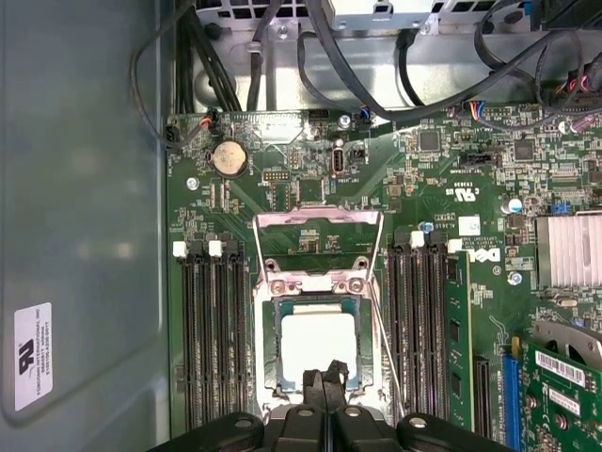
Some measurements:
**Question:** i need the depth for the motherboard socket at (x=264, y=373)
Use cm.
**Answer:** Close to 22.4cm.

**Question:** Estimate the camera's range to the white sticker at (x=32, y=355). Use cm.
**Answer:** The camera is 11.8cm from the white sticker at (x=32, y=355).

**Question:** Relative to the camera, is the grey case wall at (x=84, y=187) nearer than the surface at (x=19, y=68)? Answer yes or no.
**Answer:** no

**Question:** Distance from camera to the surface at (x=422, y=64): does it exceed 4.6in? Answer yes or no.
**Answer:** yes

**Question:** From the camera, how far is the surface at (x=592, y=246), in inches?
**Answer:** It's roughly 8.5in from the lens.

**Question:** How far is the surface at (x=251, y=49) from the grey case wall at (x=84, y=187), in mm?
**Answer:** ~149mm

